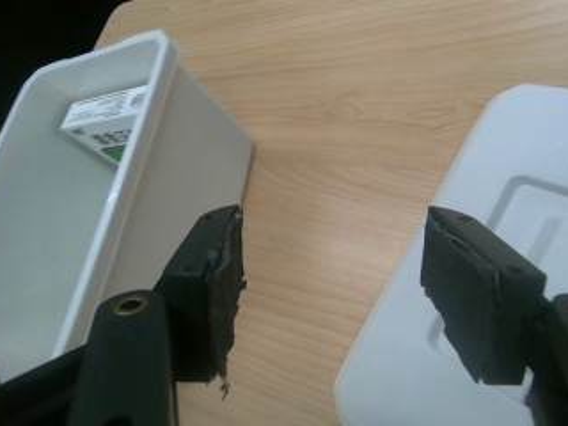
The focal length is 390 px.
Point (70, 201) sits 15 inches from the camera.
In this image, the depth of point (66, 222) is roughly 14 inches.
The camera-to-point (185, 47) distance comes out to 19 inches.
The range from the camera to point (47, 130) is 14 inches.
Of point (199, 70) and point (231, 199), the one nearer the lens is point (231, 199).
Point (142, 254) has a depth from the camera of 10 inches.
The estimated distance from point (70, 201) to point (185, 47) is 9 inches.
